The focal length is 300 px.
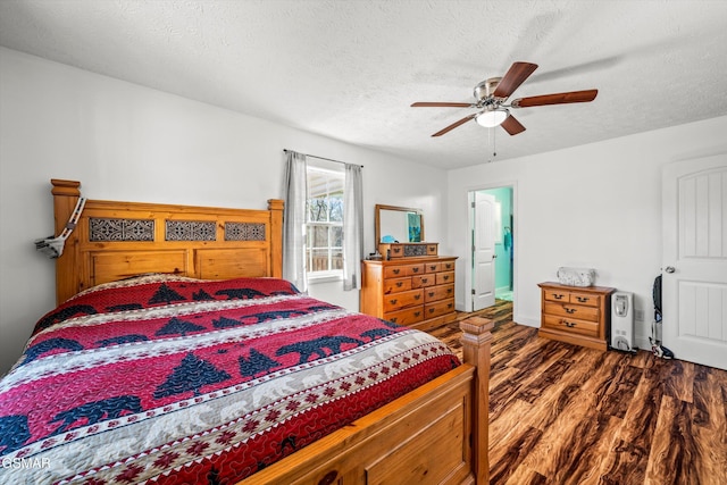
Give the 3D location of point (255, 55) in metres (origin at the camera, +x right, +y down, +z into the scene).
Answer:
(-0.71, -1.22, 1.97)

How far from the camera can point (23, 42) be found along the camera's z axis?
6.23 feet

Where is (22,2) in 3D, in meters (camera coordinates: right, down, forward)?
(-1.77, -1.24, 1.56)

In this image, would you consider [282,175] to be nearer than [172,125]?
No

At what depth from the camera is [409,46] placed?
6.13ft

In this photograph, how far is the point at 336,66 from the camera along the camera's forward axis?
2.09 metres

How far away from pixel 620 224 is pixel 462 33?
322 cm

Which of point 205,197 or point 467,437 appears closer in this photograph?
point 467,437

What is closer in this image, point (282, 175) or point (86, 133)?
point (86, 133)

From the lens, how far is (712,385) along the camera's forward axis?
99.4 inches

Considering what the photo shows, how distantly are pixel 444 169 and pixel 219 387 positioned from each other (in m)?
4.95

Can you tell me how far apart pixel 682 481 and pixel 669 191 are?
2795mm

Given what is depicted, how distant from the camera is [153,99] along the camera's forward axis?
247cm

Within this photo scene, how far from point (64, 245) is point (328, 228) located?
2.30 metres

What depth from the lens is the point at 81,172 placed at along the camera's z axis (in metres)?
2.20

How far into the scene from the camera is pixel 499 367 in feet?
9.61

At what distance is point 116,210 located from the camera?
2260 millimetres

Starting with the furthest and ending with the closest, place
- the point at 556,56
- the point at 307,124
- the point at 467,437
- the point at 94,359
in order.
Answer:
the point at 307,124 → the point at 556,56 → the point at 467,437 → the point at 94,359

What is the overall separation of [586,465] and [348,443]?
1647 mm

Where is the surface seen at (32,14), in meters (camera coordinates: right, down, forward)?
(-1.81, -1.25, 1.65)

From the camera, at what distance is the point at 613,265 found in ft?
11.9

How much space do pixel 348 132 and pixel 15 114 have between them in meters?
2.55

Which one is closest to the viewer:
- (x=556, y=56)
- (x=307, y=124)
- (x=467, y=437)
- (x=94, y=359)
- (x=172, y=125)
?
(x=94, y=359)
